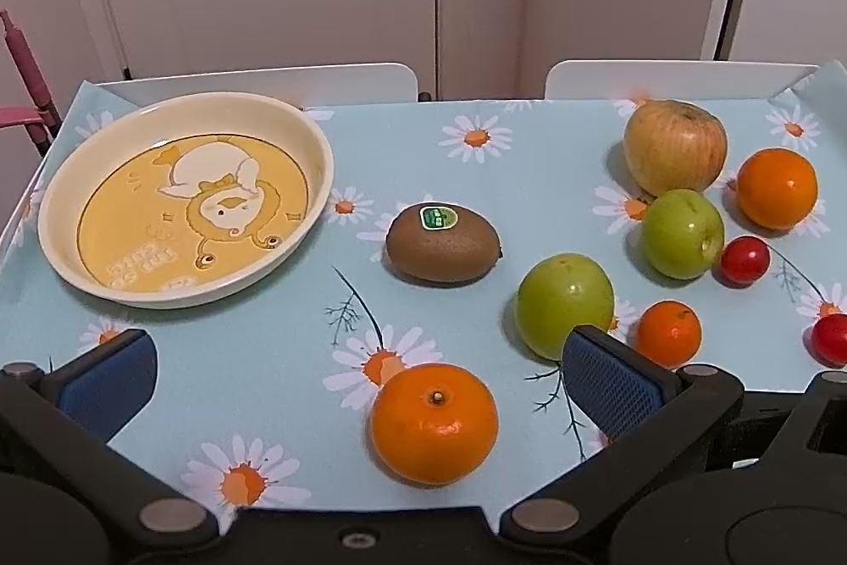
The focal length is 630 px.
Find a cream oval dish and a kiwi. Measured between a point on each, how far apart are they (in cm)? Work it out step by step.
Cream oval dish: at (190, 197), depth ~ 42.7 cm
Kiwi: at (440, 244), depth ~ 34.7 cm
Offset across the image ~ 16.4 cm
Depth offset = 42.7 - 34.7 = 8.0 cm
Straight-line distance = sqrt(offset across the image**2 + depth offset**2) = sqrt(16.4**2 + 8.0**2) = 18.2 cm
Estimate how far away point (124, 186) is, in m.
0.440
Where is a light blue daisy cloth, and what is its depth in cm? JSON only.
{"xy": [271, 378], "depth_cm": 32.6}
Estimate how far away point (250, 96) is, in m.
0.466
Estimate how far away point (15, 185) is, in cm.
109.4
